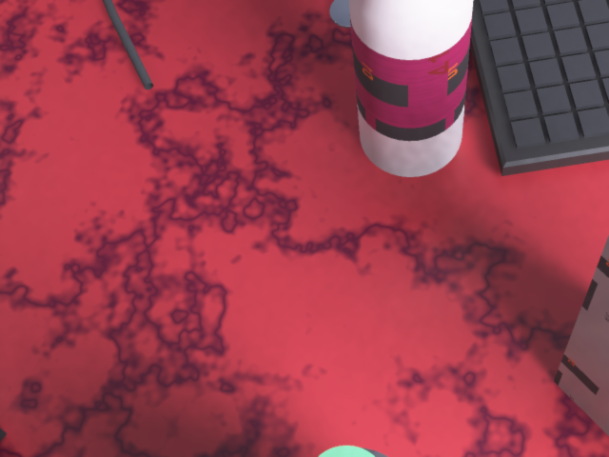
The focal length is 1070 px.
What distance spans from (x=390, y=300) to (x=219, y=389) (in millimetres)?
104

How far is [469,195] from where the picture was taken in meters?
0.606

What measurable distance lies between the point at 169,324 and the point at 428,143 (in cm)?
17.3

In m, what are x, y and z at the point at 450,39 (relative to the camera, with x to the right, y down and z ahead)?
(0.069, -0.090, 0.507)

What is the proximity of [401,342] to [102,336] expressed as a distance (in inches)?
6.44

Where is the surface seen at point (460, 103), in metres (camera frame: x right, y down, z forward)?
(0.083, -0.067, 0.571)

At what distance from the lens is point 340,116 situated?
0.637 meters

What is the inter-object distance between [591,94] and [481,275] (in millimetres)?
125

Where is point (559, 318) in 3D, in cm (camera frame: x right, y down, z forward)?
(13.6, 4.8, 56.8)

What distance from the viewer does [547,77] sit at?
0.616m

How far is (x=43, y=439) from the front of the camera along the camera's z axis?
1.849 feet

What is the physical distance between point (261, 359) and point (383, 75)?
0.539ft

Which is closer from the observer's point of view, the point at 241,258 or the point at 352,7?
the point at 352,7

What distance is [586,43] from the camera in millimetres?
628

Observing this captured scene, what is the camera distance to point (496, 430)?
0.544m

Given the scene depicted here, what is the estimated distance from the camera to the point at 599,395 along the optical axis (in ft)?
1.681

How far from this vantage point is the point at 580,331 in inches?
18.91

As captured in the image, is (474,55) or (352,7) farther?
(474,55)

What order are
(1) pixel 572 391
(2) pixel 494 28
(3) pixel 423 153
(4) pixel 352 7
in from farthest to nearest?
(2) pixel 494 28, (3) pixel 423 153, (1) pixel 572 391, (4) pixel 352 7

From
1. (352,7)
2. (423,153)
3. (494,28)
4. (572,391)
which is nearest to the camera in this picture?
(352,7)

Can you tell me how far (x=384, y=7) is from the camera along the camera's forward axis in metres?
0.487

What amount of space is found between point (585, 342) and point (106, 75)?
343mm
